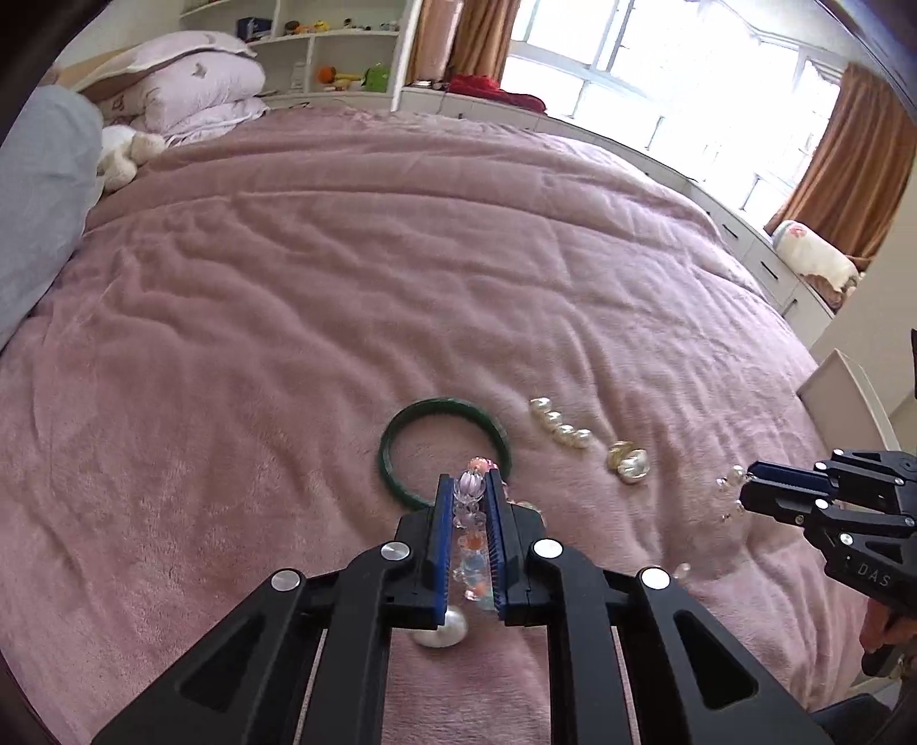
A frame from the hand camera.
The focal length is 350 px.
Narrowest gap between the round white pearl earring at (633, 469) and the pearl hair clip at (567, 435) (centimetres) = 2.5 centimeters
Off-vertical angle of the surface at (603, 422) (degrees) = 90 degrees
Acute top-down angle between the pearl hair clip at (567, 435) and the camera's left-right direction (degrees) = 40 degrees
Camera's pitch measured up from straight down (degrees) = 42 degrees
